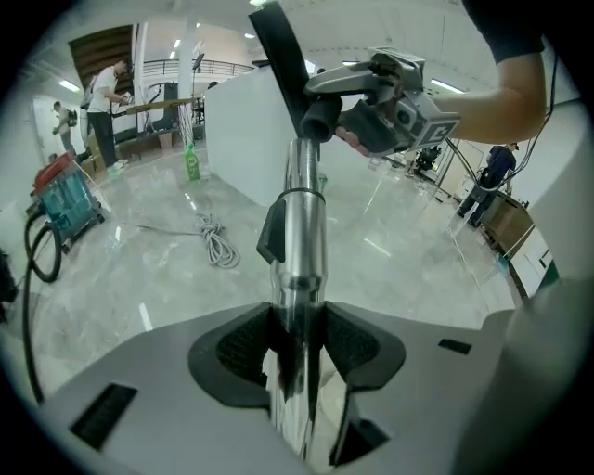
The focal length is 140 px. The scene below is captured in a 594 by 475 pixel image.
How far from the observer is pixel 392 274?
1.511 feet

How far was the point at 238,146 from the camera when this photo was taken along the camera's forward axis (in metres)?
0.58

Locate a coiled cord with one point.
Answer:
[215, 242]

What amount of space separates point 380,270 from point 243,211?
604 mm

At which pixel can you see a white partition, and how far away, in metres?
(242, 131), 0.519 metres

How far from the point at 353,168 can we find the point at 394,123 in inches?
41.77

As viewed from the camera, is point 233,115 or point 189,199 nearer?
point 233,115

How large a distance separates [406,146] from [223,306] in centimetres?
47.4

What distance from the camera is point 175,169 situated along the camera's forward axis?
0.93 meters

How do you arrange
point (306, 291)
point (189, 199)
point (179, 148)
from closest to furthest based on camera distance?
point (306, 291) < point (189, 199) < point (179, 148)

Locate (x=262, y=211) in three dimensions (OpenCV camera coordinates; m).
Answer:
(-0.150, -0.113, 0.622)

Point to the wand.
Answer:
(302, 224)

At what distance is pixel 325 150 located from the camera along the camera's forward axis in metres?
0.67

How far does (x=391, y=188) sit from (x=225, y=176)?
62.58 inches

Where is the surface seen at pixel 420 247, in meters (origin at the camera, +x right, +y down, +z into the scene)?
(0.690, 0.063, 0.623)

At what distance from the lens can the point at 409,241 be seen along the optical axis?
0.64 meters

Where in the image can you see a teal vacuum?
(65, 205)

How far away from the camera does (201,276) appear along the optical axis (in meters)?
0.35

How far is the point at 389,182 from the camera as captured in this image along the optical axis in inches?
60.73

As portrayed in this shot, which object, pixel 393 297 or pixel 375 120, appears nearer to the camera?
pixel 375 120

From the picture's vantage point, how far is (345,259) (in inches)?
19.05
